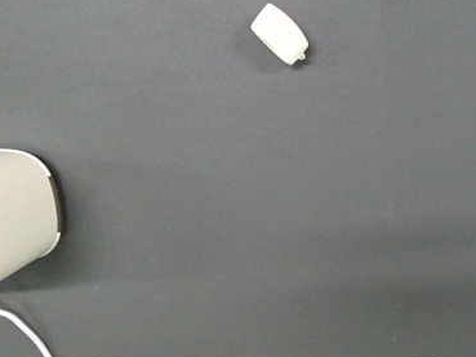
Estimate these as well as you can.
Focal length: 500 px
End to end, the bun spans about 0.068 m.
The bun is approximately 0.040 m in width.
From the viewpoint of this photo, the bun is 0.535 m away.
